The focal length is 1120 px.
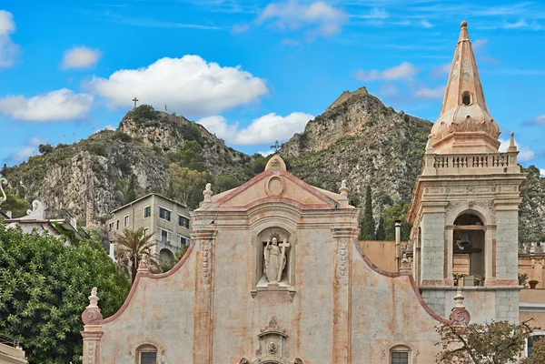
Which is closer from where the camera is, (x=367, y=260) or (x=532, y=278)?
(x=367, y=260)

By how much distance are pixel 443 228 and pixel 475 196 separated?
5.79 feet

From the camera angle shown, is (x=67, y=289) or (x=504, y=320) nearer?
(x=504, y=320)

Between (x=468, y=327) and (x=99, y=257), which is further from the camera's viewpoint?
(x=99, y=257)

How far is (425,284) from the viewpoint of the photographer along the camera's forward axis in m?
42.5

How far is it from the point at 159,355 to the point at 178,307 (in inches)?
75.5

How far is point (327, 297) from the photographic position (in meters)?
41.6

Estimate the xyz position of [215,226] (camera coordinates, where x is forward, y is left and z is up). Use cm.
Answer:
(4247, 216, -167)

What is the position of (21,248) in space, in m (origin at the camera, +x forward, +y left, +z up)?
(50.12, 11.27, -2.99)

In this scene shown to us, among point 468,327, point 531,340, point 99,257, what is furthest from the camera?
point 99,257

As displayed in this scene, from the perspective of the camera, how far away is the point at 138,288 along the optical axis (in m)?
42.4

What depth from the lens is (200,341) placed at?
41.7 meters

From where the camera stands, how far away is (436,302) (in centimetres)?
4244

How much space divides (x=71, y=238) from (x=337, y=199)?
30065mm

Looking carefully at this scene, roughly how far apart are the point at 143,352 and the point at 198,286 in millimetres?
3216

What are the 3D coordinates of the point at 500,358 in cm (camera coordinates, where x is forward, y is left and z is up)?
(3559, -728, -563)

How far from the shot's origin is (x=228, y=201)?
42.6 metres

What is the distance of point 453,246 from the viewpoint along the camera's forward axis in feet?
147

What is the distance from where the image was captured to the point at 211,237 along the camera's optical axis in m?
42.4

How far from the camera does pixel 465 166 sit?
1704 inches

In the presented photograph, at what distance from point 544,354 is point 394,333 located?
745cm

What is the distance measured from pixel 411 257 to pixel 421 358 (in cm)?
1418

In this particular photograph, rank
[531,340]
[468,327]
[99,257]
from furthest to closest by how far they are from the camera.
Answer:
[99,257] > [531,340] > [468,327]
